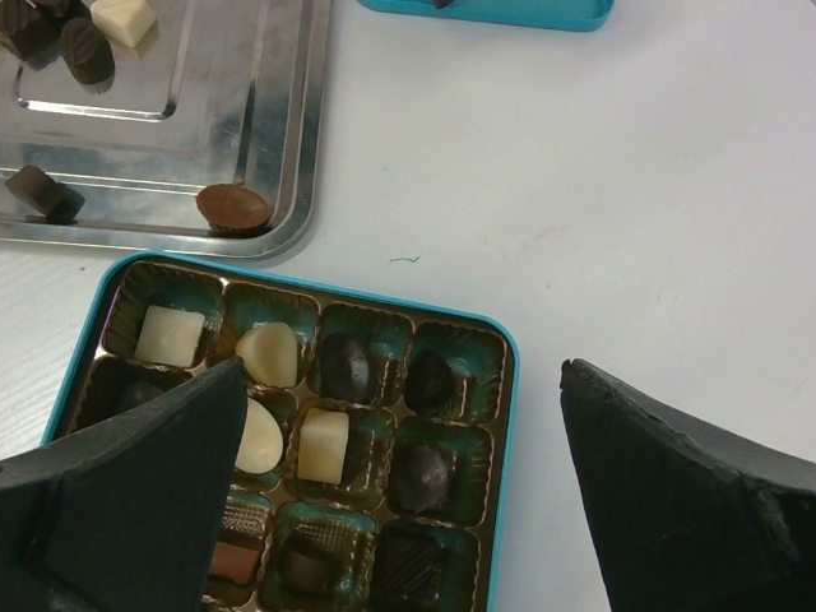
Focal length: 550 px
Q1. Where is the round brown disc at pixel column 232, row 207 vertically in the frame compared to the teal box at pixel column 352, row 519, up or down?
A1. Up.

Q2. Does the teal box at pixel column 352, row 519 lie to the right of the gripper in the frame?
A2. Nope.

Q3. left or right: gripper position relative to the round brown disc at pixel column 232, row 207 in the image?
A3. Right.

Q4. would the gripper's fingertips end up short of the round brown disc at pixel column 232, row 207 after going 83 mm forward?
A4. Yep.

